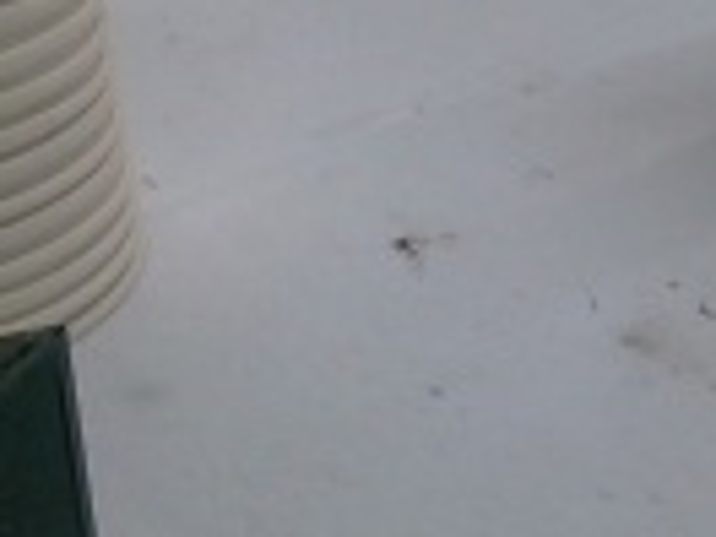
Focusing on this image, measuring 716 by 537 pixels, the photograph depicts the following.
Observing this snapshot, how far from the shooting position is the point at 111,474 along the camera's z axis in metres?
0.177

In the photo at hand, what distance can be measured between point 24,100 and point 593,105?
143mm

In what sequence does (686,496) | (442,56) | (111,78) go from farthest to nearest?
(442,56), (111,78), (686,496)

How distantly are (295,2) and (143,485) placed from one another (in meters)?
0.193

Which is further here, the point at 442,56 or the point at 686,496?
the point at 442,56

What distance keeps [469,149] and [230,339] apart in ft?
0.274

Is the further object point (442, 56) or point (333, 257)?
point (442, 56)

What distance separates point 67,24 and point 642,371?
10.6 cm

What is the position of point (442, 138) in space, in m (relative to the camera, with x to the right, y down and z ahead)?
(0.020, -0.029, 0.267)

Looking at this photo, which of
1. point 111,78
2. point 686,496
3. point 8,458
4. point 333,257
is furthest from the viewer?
point 333,257

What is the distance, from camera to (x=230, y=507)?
0.170 m

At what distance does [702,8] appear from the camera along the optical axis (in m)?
0.334

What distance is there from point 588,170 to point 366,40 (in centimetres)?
8.4

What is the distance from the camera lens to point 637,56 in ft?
0.997

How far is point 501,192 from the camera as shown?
246mm

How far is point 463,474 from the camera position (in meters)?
0.174

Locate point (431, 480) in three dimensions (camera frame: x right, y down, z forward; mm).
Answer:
(11, 31, 173)

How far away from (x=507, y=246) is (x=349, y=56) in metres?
0.096

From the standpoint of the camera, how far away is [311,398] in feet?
0.623

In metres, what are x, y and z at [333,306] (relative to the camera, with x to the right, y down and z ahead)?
(-0.004, 0.007, 0.211)

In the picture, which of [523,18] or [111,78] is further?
[523,18]

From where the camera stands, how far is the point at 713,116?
0.276 metres

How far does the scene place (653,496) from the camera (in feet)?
0.553
